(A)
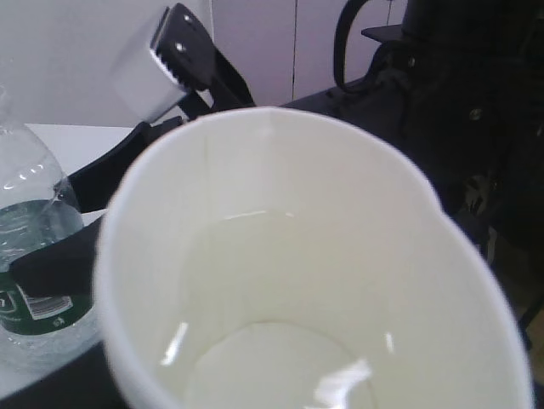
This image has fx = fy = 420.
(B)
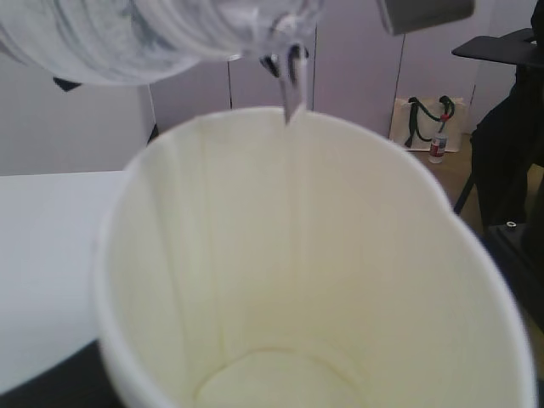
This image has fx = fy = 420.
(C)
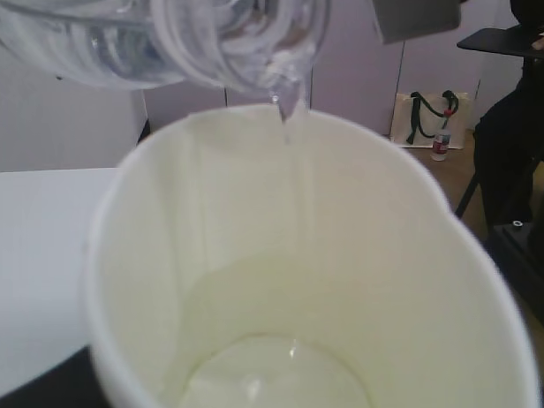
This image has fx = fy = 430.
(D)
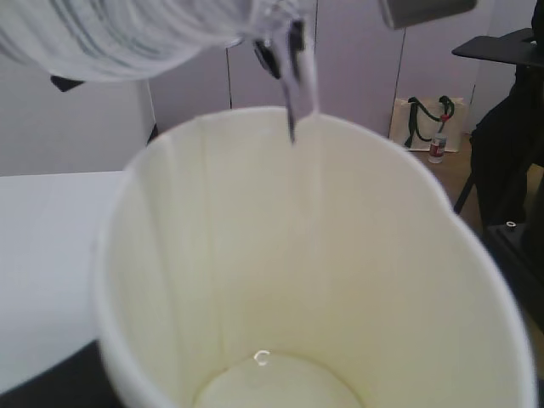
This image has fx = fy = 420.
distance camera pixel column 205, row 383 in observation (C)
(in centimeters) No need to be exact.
22
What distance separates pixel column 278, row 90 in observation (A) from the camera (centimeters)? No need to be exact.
204
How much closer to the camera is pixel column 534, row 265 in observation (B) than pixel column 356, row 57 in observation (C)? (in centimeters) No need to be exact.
161
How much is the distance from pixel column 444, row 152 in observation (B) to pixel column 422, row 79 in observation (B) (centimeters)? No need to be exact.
36
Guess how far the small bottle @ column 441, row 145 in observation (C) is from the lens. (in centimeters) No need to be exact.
195
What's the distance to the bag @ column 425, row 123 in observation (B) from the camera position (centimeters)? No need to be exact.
201
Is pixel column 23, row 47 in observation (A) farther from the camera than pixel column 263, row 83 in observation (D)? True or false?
false
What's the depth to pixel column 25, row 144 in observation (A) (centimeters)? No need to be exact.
21
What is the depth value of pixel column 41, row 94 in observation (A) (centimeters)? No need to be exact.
74
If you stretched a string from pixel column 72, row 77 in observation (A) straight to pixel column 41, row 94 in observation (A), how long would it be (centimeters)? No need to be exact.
10
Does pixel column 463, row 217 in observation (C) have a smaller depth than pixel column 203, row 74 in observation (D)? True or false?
true
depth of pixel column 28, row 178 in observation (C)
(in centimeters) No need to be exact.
46
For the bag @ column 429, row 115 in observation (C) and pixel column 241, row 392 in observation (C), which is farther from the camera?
bag @ column 429, row 115 in observation (C)
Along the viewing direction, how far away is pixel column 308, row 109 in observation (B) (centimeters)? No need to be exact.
205
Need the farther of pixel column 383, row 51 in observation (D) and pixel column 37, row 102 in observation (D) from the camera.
pixel column 383, row 51 in observation (D)
